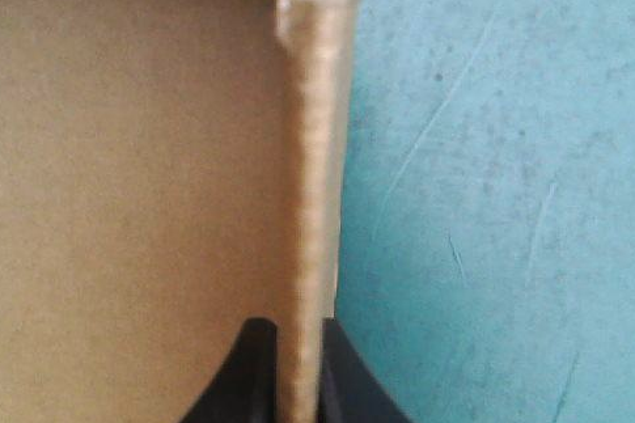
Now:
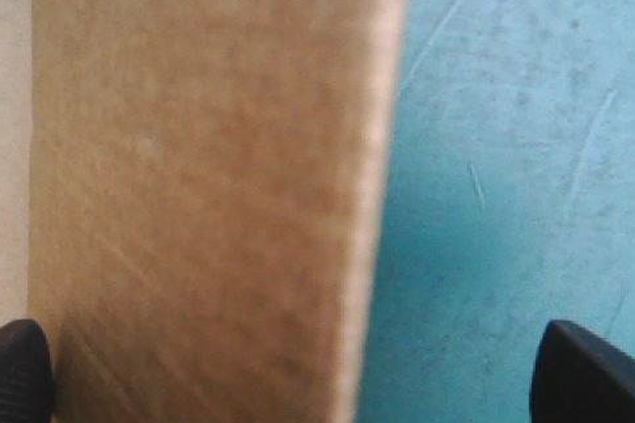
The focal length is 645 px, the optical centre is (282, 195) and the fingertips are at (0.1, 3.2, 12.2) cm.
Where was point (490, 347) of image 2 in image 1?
[473, 393]
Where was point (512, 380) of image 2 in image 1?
out of view
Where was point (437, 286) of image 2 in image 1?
[428, 340]
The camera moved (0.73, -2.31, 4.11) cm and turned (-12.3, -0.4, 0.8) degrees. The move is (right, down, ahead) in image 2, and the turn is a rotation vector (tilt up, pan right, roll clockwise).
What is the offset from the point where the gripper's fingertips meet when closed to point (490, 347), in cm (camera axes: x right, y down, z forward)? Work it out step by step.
Match in image 1: (473, 393)
Lens distortion: small
Without the rotation = (473, 393) rotated by (12.3, 0.4, -0.8) degrees = (472, 246)
Shift in y = 246 - 347 = -101 px
Pixels from centre = 246 - 195 = 51 px
Depth = (focal length × move down - pixels from centre × move ahead) / shift = (645 × (-2.31) - 51 × 4.11) / (-101) = (-1489.95 - 209.61) / (-101) = -1699.56 / (-101) = 16.8 cm
Right of the camera = (x - centre x) × depth / focal length = (490 - 282) × 16.8 / 645 = 5.4 cm
Down from the camera = (y - centre y) × depth / focal length = (347 - 195) × 16.8 / 645 = 4.0 cm
From the fingertips = (right, down, depth) - fingertips = (5.4, 4.0, 16.8) - (0.1, 3.2, 12.2) = (5.3, 0.8, 4.6) cm
Between the fingers? no
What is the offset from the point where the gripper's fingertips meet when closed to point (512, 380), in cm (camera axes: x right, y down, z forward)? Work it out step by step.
Match in image 1: out of view, so can't triangulate
Estimated depth ≈ 16.9 cm
Right of the camera = (x - centre x) × depth / focal length = (512 - 282) × 16.9 / 645 = 6.0 cm
Down from the camera = (y - centre y) × depth / focal length = (380 - 195) × 16.9 / 645 = 4.8 cm
From the fingertips = (right, down, depth) - fingertips = (6.0, 4.8, 16.9) - (0.1, 3.2, 12.2) = (5.9, 1.6, 4.7) cm
Between the fingers? no
